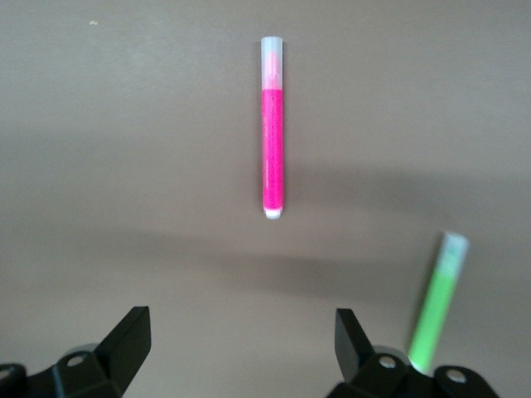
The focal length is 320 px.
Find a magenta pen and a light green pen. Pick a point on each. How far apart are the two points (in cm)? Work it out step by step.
Magenta pen: pixel (271, 45), depth ≈ 22.8 cm
Light green pen: pixel (454, 246), depth ≈ 26.5 cm
Offset across the image ≈ 21.3 cm
Depth offset = 26.5 − 22.8 = 3.7 cm
Distance = √(offset across the image² + depth offset²) = √(21.3² + 3.7²) = 21.6 cm
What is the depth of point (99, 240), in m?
0.281
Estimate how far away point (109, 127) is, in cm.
25.5
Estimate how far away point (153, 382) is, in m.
0.320
